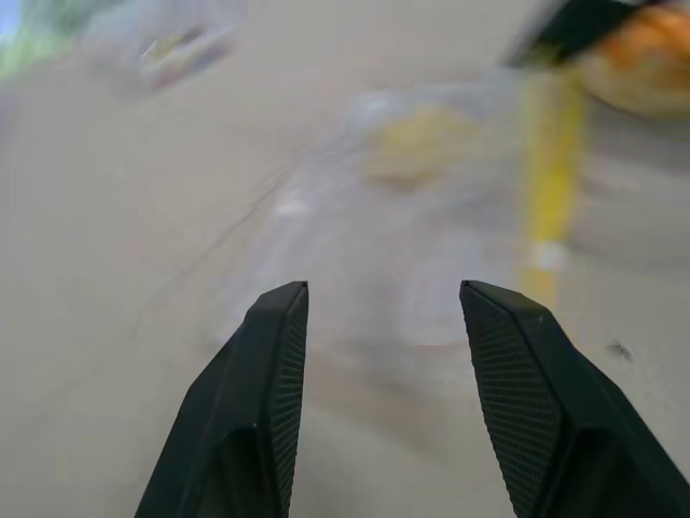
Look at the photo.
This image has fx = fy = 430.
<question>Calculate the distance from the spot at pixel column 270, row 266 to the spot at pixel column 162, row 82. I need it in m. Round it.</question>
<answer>0.24 m.</answer>
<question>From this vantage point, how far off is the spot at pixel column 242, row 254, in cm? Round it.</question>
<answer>22 cm.</answer>
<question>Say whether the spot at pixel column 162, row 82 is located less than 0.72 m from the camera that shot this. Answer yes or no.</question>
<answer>Yes.</answer>
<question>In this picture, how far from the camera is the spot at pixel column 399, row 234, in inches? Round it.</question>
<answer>8 in.</answer>
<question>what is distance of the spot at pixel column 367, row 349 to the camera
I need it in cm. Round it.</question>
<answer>17 cm.</answer>
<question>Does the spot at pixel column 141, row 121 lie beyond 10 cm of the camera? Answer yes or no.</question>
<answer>Yes.</answer>
